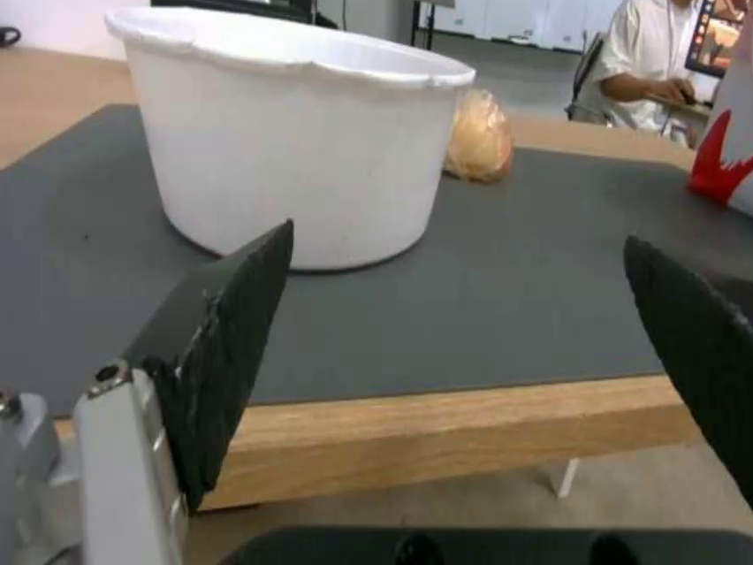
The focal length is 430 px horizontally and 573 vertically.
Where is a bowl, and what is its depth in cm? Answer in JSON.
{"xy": [292, 141], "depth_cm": 24.0}
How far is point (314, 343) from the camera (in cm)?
23.6
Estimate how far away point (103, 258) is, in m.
0.26
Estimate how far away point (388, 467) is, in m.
0.21
